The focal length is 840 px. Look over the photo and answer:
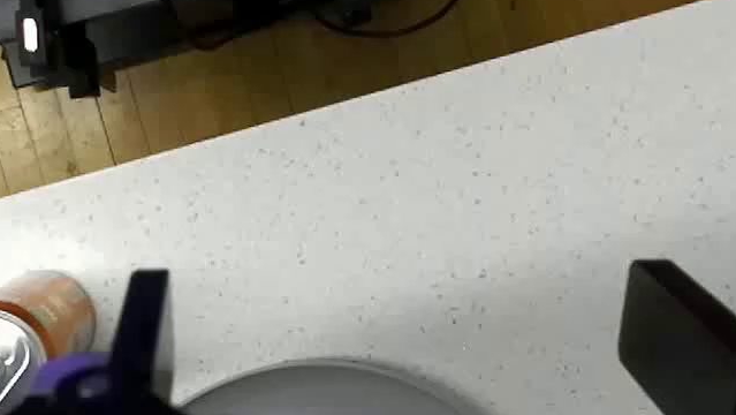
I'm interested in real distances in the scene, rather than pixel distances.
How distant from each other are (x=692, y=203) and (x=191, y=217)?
0.27 m

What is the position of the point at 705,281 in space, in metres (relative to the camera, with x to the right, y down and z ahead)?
(0.182, 0.041, 0.495)

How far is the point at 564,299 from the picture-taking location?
48.5 centimetres

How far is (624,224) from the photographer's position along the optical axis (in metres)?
0.49

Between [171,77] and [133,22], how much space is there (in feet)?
0.43

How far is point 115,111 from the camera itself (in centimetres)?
128.1

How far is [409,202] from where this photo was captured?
18.48 inches

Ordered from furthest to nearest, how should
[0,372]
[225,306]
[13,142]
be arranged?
[13,142], [225,306], [0,372]

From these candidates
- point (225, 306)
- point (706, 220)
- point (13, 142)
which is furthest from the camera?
point (13, 142)

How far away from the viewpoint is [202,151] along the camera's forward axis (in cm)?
45.1

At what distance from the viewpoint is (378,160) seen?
0.47 metres

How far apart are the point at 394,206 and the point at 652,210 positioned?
141 millimetres

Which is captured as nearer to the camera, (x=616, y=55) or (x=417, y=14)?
(x=616, y=55)

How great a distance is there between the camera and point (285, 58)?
1310 mm

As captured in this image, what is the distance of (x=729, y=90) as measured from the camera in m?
0.49

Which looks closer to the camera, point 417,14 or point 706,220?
point 706,220

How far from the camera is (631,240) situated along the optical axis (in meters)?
0.49

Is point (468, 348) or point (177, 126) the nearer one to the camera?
point (468, 348)

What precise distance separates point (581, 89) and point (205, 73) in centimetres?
90.8

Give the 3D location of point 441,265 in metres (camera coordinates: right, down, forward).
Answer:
(0.039, 0.032, 0.474)

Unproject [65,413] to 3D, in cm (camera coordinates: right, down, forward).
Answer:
(-3.9, 2.7, 10.5)

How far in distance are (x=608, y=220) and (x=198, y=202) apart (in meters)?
0.23

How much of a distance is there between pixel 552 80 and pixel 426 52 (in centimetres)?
88.2
